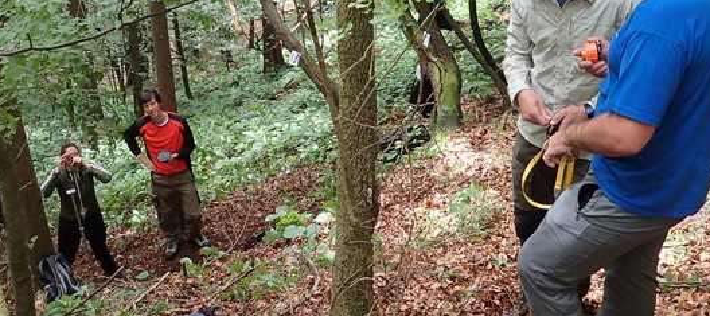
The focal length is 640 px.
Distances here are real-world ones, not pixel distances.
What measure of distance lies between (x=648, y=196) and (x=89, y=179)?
6.00 m

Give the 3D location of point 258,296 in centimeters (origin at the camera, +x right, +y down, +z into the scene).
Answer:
(-76, 107, 499)

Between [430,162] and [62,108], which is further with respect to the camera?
[430,162]

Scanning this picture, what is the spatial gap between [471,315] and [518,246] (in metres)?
1.07

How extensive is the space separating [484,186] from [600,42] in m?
3.80

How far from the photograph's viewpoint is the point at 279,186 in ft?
29.9

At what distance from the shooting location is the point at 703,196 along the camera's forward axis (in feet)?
8.08

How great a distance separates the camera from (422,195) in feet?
22.7

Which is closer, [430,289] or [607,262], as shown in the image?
[607,262]

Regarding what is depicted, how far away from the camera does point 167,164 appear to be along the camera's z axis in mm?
7304

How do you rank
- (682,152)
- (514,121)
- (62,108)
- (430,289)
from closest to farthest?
(682,152), (430,289), (62,108), (514,121)

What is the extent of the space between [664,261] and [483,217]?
1.66 meters

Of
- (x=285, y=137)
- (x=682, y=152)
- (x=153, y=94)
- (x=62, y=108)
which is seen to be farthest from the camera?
(x=285, y=137)

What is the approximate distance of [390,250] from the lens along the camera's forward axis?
552cm

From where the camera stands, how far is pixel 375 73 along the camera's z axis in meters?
2.85

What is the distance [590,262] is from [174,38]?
17246 millimetres

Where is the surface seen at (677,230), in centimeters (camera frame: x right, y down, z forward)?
(219, 49, 462)

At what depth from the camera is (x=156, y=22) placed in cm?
978

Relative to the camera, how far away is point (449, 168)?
7523 mm

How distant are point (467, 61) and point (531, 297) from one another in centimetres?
888

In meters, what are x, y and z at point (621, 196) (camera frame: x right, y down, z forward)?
(0.96, 0.14, 2.43)

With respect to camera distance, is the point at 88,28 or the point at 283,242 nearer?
the point at 88,28

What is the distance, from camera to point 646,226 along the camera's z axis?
2456mm
